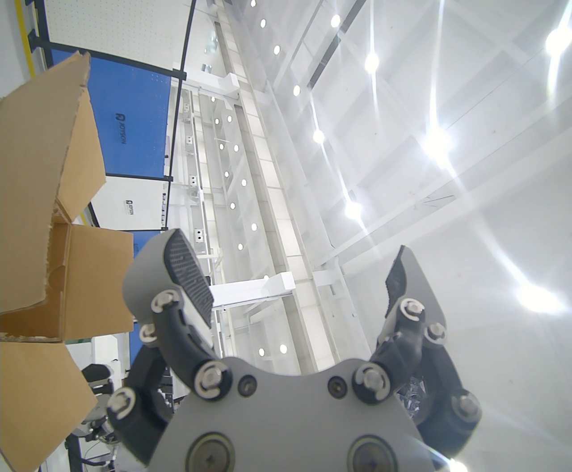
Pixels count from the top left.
### Work out how far the spot at (x=511, y=116) is from the camera's viewpoint. I need it in metres.
2.67m

### Camera-to-spot at (x=261, y=292) range? I need it in metres.
5.79m

### From where the camera sits, does the spot at (x=128, y=72) lie nearer than the spot at (x=292, y=136)? Write 1 for yes and 0 for no.
1

